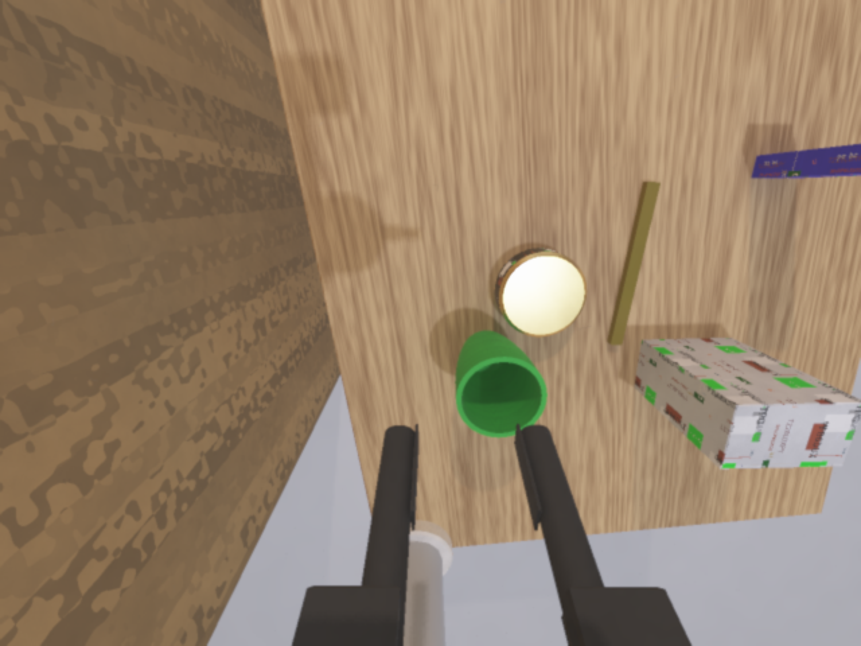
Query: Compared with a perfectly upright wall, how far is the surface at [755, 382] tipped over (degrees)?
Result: 0°
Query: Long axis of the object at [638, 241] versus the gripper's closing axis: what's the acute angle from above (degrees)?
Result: 85°
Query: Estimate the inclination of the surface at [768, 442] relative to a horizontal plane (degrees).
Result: 0°
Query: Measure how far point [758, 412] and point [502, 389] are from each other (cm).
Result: 20.4 cm
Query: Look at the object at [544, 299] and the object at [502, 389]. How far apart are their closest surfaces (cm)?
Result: 1.1 cm
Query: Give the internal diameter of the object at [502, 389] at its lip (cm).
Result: 6.9 cm
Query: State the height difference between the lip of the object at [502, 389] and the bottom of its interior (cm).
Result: 9.8 cm
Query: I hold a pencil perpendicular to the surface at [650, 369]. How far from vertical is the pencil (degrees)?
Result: 90°
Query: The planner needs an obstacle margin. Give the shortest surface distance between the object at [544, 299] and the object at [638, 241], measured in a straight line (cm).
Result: 4.5 cm
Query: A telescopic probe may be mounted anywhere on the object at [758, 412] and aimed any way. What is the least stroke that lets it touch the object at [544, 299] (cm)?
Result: 9.2 cm
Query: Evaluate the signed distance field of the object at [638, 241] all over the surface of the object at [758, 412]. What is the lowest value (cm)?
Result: 2.5 cm
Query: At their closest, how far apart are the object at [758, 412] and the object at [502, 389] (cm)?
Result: 13.1 cm
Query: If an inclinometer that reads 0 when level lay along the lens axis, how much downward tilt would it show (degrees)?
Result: 71°
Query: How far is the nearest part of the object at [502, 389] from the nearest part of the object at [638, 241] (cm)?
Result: 10.2 cm
